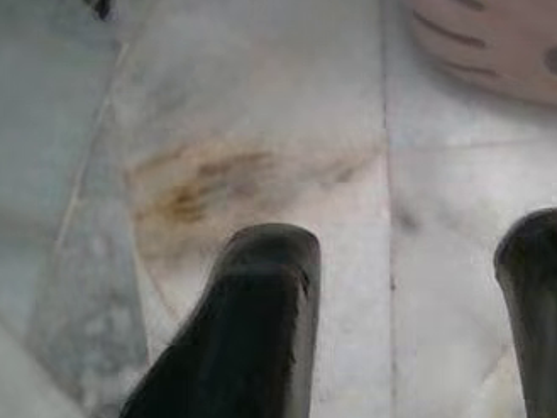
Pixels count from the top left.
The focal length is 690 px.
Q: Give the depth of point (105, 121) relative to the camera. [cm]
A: It's 68.7 cm away.
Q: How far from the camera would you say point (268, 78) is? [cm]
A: Approximately 64.3 cm.
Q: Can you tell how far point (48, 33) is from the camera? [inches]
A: Maybe 28.2 in.
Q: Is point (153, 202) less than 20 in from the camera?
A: no
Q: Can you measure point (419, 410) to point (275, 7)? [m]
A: Straight line: 0.386 m.
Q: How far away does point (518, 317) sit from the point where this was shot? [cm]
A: It's roughly 9.5 cm from the lens.
